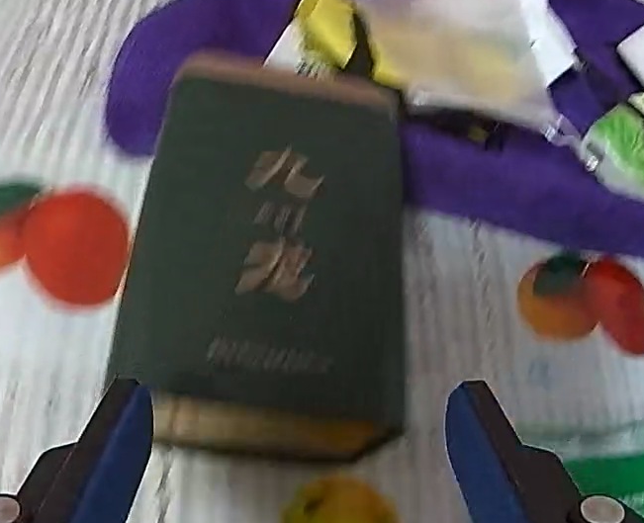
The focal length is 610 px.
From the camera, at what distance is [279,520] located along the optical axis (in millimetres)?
188

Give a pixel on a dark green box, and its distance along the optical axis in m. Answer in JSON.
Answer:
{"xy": [266, 263], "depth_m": 0.161}

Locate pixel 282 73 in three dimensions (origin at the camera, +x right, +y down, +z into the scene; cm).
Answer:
(-1.3, -6.3, 19.8)

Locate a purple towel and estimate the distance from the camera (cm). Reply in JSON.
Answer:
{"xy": [508, 184], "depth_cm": 24.6}

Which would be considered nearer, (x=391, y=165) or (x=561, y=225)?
(x=391, y=165)

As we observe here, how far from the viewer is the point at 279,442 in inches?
6.73

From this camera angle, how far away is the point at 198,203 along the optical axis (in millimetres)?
166

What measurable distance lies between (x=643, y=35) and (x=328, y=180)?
0.951 feet

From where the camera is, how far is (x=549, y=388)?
0.238m

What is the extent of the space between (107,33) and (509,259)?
22.2 centimetres

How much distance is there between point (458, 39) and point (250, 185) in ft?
0.516

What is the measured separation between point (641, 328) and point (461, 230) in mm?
105

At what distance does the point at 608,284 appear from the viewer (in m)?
0.273

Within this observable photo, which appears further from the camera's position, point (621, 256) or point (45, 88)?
point (621, 256)

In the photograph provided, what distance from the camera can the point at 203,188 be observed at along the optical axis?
16.8 cm

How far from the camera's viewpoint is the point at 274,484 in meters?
0.194

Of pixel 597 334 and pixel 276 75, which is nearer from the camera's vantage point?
pixel 276 75

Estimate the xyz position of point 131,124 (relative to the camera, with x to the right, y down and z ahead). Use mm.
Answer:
(-76, -55, 230)

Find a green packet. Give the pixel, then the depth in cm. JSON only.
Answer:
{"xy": [642, 149], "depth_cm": 28.4}

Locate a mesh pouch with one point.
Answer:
[449,45]

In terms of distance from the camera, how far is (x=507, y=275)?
10.23 inches
